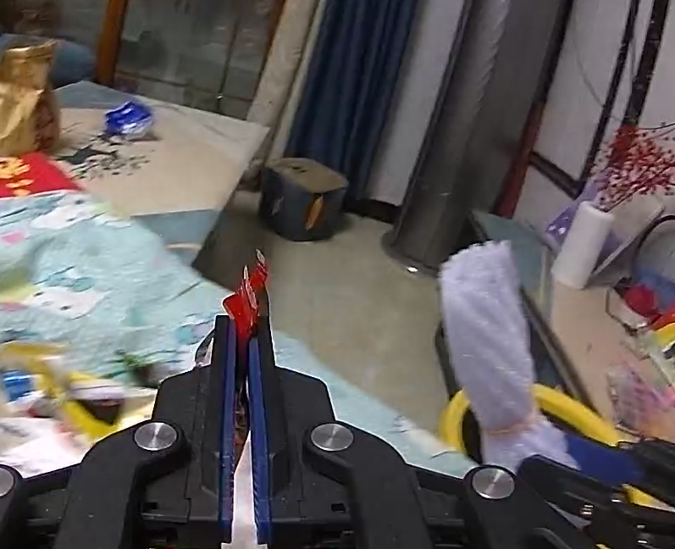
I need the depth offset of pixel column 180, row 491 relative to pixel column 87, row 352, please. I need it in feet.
-0.9
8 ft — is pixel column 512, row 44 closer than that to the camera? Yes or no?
yes
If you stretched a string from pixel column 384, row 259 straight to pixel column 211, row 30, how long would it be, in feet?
4.4
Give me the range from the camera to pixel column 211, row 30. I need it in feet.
7.3
